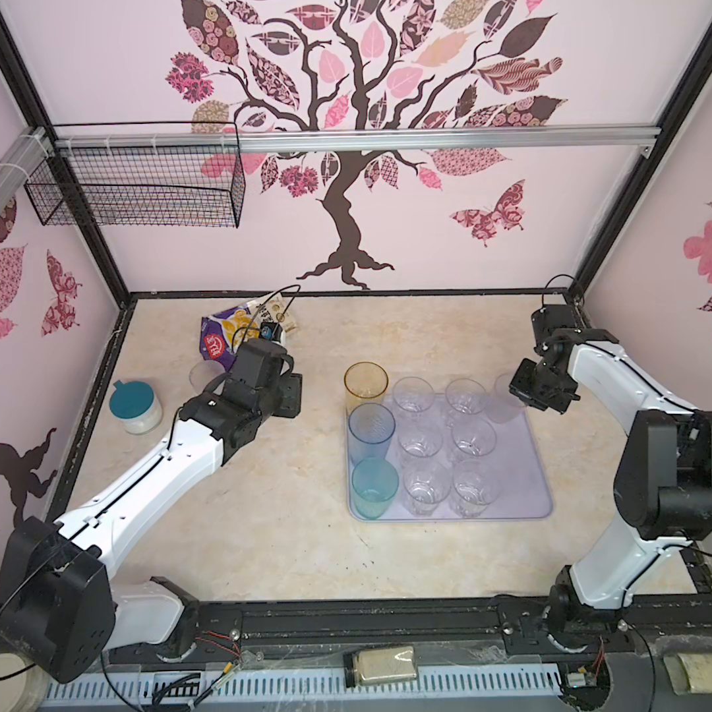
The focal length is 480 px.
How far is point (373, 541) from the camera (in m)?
0.854
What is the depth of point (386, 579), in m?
0.811
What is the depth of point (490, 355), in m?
1.119
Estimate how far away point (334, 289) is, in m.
1.256
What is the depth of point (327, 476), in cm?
92.3
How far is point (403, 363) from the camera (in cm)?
108.5
